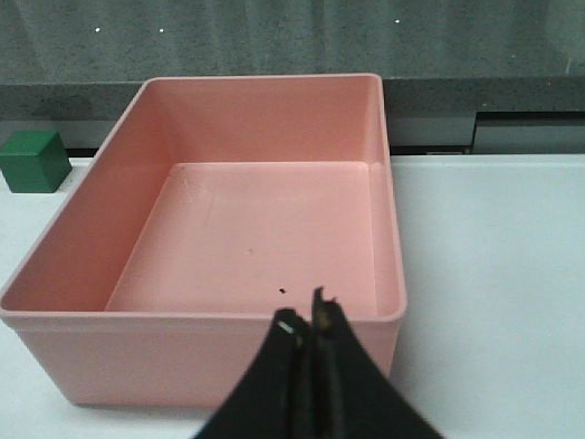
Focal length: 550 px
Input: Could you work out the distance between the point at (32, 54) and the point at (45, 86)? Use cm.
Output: 8.3 centimeters
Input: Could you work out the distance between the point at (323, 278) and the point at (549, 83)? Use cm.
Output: 30.0 centimeters
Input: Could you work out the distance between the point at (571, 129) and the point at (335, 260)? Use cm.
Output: 30.7 centimeters
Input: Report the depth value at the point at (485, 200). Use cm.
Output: 53.7 centimeters
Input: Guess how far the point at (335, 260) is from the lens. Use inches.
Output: 18.8 inches
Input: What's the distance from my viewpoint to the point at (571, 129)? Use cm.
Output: 58.0 centimeters
